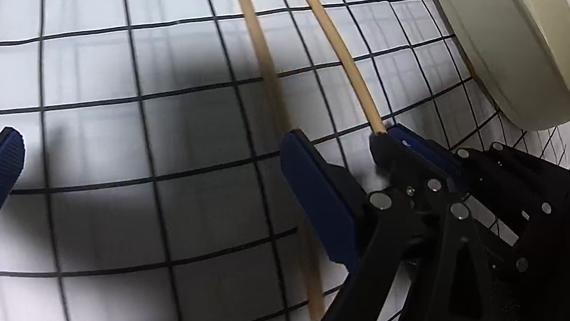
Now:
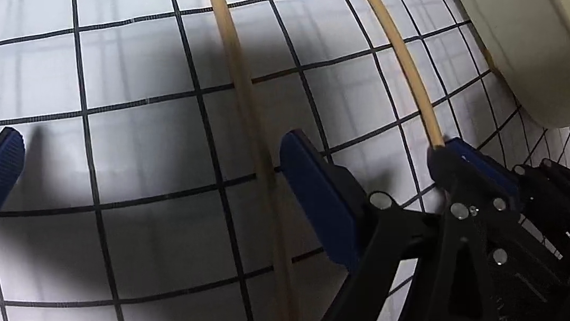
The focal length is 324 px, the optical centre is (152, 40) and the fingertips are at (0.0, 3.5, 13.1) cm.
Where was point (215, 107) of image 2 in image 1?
[249, 95]
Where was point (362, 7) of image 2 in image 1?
[363, 19]
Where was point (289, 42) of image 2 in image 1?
[305, 45]
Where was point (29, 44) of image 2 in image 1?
[86, 38]
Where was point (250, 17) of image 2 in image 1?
[274, 24]
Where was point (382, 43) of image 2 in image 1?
[379, 49]
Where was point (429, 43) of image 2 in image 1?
[418, 52]
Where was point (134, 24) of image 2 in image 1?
[180, 25]
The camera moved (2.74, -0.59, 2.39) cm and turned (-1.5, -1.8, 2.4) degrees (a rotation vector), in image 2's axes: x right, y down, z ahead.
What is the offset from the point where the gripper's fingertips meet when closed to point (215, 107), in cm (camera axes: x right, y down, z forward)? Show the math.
In image 1: (249, 95)
Lens distortion: small
Corrected for the turn = (249, 95) rotated by (1.5, 1.8, -2.4) degrees = (262, 82)
Parallax in x = 262 - 215 = 47 px
Pixels from centre = 262 - 152 = 110 px
Depth = (focal length * move right - pixels from centre * move ahead) / parallax = (324 * 2.74 - 110 * 2.39) / 47 = (887.76 - 262.9) / 47 = 624.86 / 47 = 13.3 cm
Right of the camera = (x - centre x) * depth / focal length = (215 - 152) * 13.3 / 324 = 2.6 cm
Down from the camera = (y - centre y) * depth / focal length = (107 - 40) * 13.3 / 324 = 2.8 cm
Offset = (right, down, depth) - fingertips = (2.6, 2.8, 13.3) - (0.0, 3.5, 13.1) = (2.6, -0.7, 0.2) cm
Between the fingers? maybe
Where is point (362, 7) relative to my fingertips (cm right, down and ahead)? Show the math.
In image 1: (363, 19)
Lens distortion: too large to triangulate
Estimated depth: about 14.9 cm
Right of the camera: about 11.4 cm
Down from the camera: about -1.8 cm
Offset = (right, down, depth) - fingertips = (11.4, -1.8, 14.9) - (0.0, 3.5, 13.1) = (11.4, -5.3, 1.8) cm
Between the fingers? no
